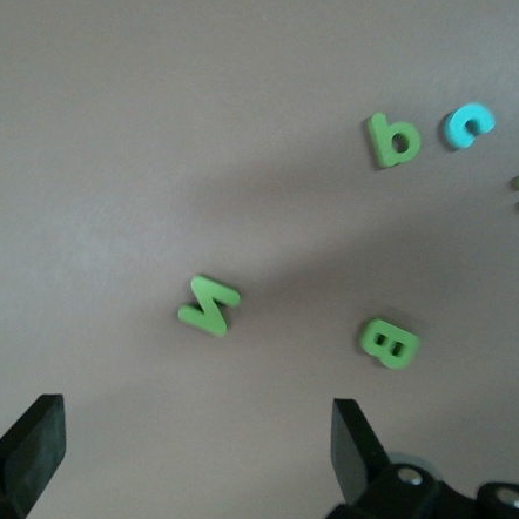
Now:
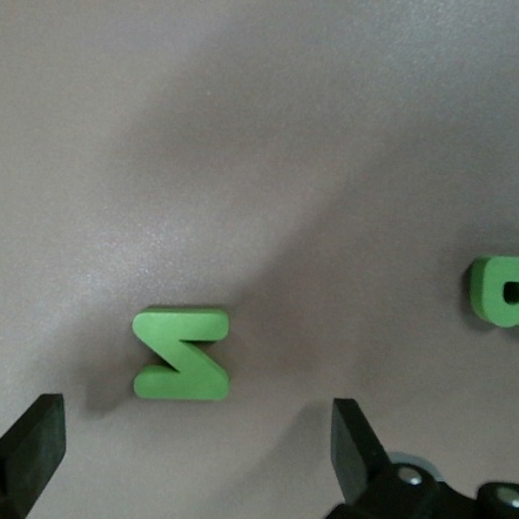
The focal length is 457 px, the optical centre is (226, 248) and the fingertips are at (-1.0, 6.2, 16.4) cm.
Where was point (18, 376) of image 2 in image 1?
[111, 295]
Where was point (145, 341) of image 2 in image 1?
[193, 290]
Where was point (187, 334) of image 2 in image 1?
[217, 295]
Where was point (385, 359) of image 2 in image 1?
[307, 349]
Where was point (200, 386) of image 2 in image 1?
[211, 326]
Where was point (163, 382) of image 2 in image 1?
[194, 316]
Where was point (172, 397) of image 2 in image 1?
[195, 325]
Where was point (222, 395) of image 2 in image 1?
[222, 335]
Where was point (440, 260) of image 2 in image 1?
[354, 310]
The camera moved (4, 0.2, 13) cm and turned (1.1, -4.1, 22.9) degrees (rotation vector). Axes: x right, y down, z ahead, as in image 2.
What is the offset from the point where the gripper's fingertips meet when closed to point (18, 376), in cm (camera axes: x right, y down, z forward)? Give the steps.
Same point in image 1: (111, 295)
Lens distortion: small
Without the rotation = (111, 295) rotated by (-1.1, 4.1, -22.9) degrees = (173, 337)
Parallax in x = 173 − 18 = 155 px
Pixels from centre = 173 − 226 = -53 px
Depth = (focal length × move right − pixels from centre × move ahead) / parallax = (457 × 4 − (-53) × 13) / 155 = (1828 − (-689)) / 155 = 2517 / 155 = 16.2 cm
Right of the camera = (x − centre x) × depth / focal length = (18 − 226) × 16.2 / 457 = -7.4 cm
Down from the camera = (y − centre y) × depth / focal length = (376 − 248) × 16.2 / 457 = 4.5 cm
From the fingertips = (right, down, depth) − fingertips = (-7.4, 4.5, 16.2) − (-1.0, 6.2, 16.4) = (-6.4, -1.7, -0.2) cm
Between the fingers? no
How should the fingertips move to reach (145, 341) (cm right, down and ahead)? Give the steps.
Same point in image 1: (193, 290)
Lens distortion: small
Without the rotation = (193, 290) rotated by (-1.1, 4.1, -22.9) degrees = (246, 302)
Parallax in x = 246 − 145 = 101 px
Pixels from centre = 246 − 226 = 20 px
Depth = (focal length × move right − pixels from centre × move ahead) / parallax = (457 × 4 − 20 × 13) / 101 = (1828 − 260) / 101 = 1568 / 101 = 15.5 cm
Right of the camera = (x − centre x) × depth / focal length = (145 − 226) × 15.5 / 457 = -2.7 cm
Down from the camera = (y − centre y) × depth / focal length = (341 − 248) × 15.5 / 457 = 3.2 cm
From the fingertips = (right, down, depth) − fingertips = (-2.7, 3.2, 15.5) − (-1.0, 6.2, 16.4) = (-1.7, -3.0, -0.9) cm
Between the fingers? no
